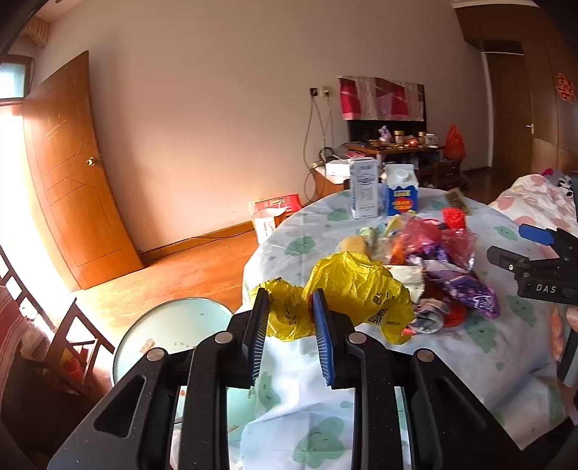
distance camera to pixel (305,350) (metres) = 0.221
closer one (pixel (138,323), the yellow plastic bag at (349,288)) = yellow plastic bag at (349,288)
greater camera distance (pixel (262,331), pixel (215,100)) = pixel (215,100)
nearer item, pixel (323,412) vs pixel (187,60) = pixel (323,412)
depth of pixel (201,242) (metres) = 1.765
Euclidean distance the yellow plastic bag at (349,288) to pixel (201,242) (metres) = 1.802
